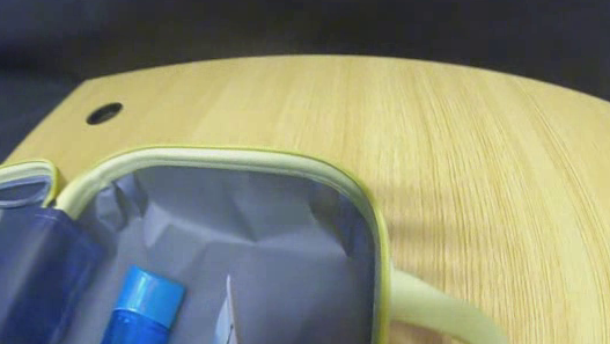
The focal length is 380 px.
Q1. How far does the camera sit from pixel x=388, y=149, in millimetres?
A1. 344 millimetres

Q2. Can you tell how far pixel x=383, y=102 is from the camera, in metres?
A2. 0.403 metres

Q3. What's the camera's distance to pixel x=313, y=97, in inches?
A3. 16.5 inches

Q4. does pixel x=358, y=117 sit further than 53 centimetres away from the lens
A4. no

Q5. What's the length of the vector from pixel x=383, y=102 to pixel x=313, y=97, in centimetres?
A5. 7.8 centimetres

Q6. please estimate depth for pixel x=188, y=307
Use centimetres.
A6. 22.3 centimetres

